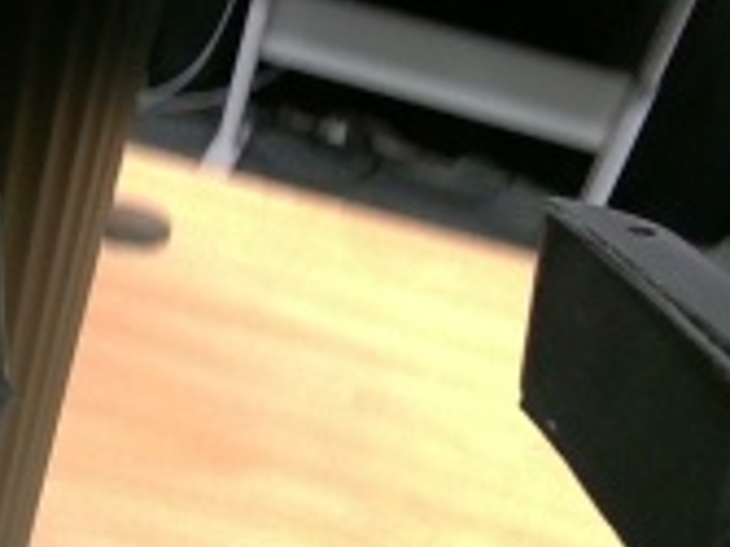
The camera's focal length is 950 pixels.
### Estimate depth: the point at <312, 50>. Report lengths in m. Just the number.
1.85

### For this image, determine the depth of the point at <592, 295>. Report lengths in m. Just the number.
0.09

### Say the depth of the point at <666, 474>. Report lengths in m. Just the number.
0.08

